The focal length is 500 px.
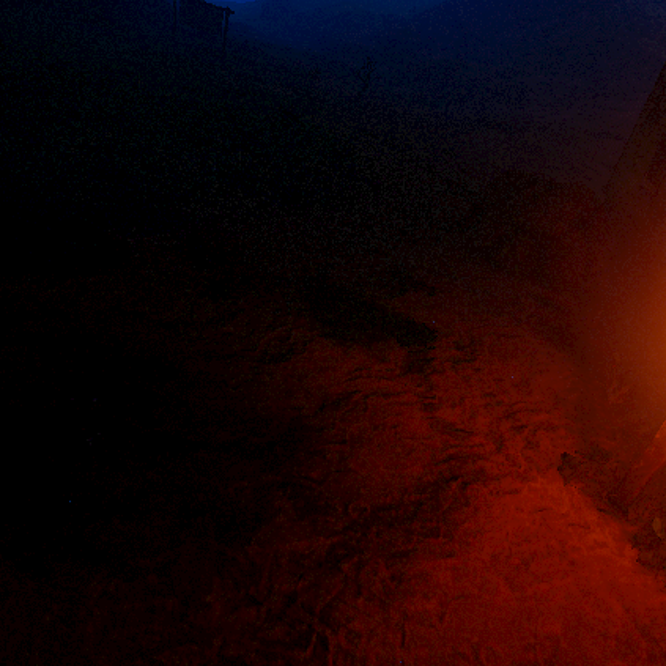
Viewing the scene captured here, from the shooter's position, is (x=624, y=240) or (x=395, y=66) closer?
(x=624, y=240)

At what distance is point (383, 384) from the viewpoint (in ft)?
19.1

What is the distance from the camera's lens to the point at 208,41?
95.0ft

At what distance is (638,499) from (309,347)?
3865 mm

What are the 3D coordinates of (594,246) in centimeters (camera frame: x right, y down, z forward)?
(507, -169, 925)

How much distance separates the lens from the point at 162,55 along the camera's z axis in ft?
68.8

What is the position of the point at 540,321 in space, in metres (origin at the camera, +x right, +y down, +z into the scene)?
(3.47, -0.20, 8.11)

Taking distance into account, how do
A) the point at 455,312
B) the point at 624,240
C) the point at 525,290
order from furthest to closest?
the point at 624,240, the point at 525,290, the point at 455,312

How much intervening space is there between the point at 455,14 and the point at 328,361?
143ft

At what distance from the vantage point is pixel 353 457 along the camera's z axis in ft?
15.9

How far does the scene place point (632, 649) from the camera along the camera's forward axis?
12.5 feet

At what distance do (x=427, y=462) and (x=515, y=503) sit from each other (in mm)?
896

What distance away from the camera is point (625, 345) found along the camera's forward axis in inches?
308

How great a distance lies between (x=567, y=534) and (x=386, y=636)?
205cm

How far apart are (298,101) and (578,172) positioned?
11425mm

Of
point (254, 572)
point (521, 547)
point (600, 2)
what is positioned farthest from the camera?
point (600, 2)

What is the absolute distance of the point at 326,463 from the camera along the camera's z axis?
471 cm

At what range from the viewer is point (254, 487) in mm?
4368

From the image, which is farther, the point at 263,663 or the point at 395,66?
the point at 395,66

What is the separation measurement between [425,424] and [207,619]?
279 centimetres

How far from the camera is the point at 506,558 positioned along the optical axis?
424cm

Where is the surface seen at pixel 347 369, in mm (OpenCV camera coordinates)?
(186, 406, 5956)

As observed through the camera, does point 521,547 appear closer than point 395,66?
Yes
